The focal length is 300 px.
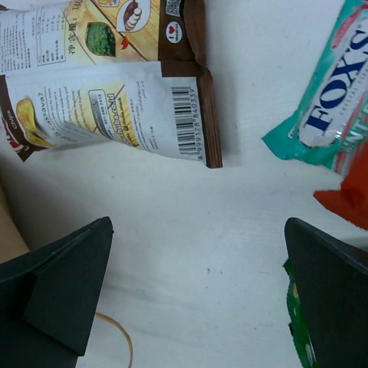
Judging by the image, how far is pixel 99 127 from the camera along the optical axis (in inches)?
11.01

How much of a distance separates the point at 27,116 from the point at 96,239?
0.786 ft

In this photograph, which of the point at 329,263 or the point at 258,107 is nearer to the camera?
the point at 329,263

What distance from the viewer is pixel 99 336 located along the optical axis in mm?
437

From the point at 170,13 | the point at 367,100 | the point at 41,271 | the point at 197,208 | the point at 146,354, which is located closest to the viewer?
the point at 41,271

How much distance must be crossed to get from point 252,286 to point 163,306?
0.403 ft

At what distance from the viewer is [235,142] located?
291 mm

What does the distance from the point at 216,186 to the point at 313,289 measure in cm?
20.2

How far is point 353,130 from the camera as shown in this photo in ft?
0.662

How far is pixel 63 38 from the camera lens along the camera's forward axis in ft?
0.870

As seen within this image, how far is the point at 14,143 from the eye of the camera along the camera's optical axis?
0.360 m

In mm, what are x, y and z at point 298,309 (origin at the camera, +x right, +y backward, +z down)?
(94, -240, 103)

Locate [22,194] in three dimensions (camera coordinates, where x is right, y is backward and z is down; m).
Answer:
(-0.245, -0.469, 0.017)

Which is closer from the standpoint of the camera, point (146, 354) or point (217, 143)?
point (217, 143)

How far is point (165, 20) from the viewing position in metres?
0.244

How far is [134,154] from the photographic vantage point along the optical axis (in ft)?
1.156

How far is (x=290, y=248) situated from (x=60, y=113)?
0.784 feet
